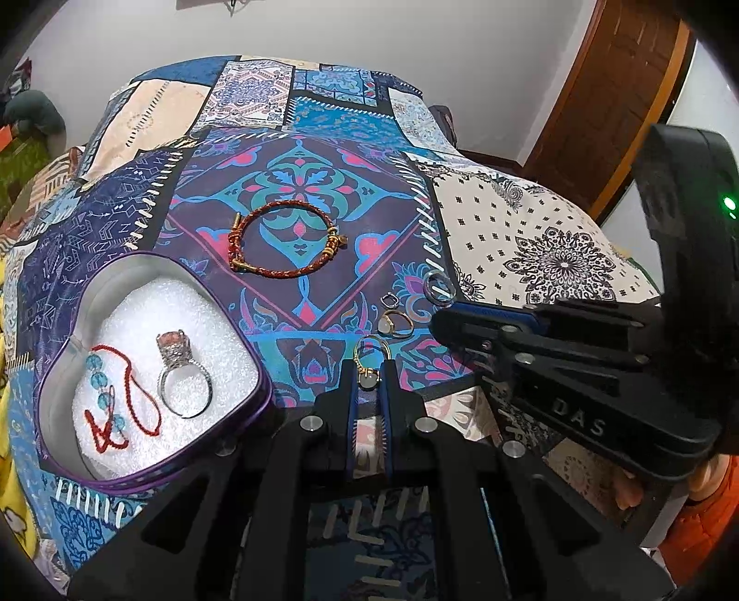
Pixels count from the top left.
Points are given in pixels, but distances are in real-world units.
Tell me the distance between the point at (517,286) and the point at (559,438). approximately 121 mm
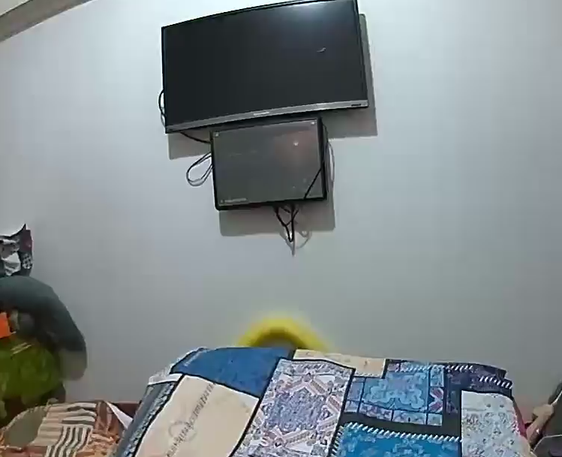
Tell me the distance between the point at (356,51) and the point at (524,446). approximately 1322 mm
